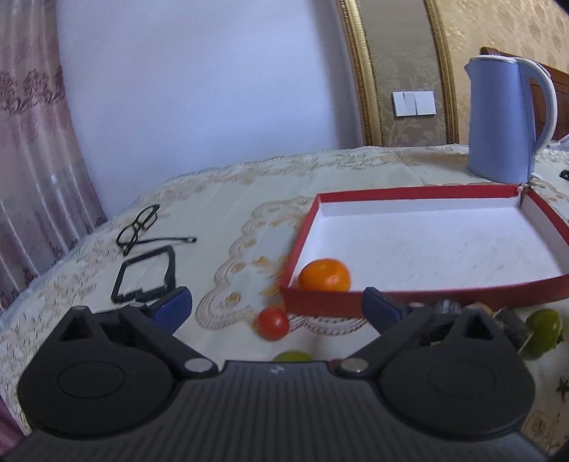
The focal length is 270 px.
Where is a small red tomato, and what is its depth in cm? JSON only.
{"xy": [272, 323], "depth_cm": 19.8}
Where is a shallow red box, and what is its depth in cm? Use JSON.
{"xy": [419, 192], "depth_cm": 31.8}
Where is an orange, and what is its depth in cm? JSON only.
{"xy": [324, 275], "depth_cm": 21.3}
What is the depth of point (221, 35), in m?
0.80
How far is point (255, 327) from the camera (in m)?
0.22
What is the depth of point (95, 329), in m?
0.07
